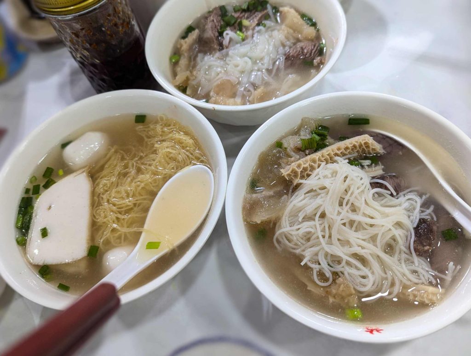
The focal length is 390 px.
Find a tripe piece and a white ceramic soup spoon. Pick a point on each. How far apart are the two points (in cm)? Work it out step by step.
Tripe piece: pixel (330, 156), depth ~ 28.5 cm
White ceramic soup spoon: pixel (169, 221), depth ~ 28.3 cm
Gap across the image ~ 12.6 cm
Depth gap = 28.5 - 28.3 = 0.2 cm
Distance = sqrt(gap across the image**2 + depth gap**2) = sqrt(12.6**2 + 0.2**2) = 12.6 cm
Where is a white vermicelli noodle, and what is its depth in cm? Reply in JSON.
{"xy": [355, 231], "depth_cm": 26.2}
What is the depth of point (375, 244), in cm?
26.0
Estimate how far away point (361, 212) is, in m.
0.262
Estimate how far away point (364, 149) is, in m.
0.291
